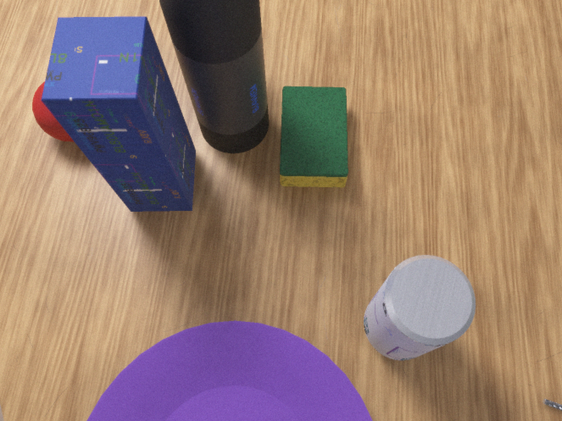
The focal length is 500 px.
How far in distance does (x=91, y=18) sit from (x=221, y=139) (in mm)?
184

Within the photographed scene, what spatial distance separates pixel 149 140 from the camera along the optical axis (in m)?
0.382

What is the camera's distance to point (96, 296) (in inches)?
19.08

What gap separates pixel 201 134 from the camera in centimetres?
55.0

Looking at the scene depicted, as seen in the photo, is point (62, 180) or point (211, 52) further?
point (62, 180)

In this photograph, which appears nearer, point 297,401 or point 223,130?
point 297,401

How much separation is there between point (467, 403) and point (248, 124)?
1.085 ft

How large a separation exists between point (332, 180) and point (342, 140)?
43mm

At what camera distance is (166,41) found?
0.598m

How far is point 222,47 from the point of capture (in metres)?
0.384

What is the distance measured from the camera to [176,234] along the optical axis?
19.95 inches

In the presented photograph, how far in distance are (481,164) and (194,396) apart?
1.222ft

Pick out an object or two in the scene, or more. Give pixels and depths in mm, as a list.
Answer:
- bolt [559, 407]: 432 mm
- box [122, 109]: 343 mm
- sponge [314, 137]: 509 mm
- can [420, 308]: 352 mm

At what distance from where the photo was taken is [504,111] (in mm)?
554

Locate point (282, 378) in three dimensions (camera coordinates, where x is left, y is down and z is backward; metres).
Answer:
(-0.002, 0.149, -0.444)

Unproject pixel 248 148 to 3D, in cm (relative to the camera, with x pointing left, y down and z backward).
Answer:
(3.5, -6.7, -53.7)

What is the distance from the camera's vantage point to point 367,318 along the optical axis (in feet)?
1.448

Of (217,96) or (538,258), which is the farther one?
(538,258)
